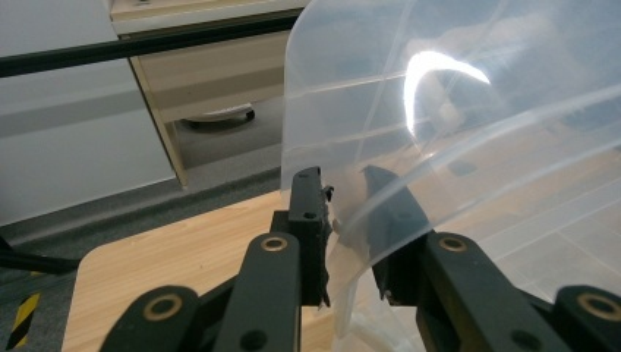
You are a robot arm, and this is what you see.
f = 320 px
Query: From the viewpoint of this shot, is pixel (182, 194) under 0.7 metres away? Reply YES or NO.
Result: NO
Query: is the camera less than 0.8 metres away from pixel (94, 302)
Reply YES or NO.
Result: YES
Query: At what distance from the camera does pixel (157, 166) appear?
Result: That's 1.36 metres.
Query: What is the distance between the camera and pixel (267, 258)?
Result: 0.07 metres or so.
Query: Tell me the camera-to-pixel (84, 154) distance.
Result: Pixel (84, 154) sits about 1.21 metres away.
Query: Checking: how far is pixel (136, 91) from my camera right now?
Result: Its depth is about 1.17 metres.
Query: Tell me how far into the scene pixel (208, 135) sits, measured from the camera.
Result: It's roughly 1.84 metres from the lens.
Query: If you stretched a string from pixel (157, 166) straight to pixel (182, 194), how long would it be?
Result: Straight line: 0.16 metres.
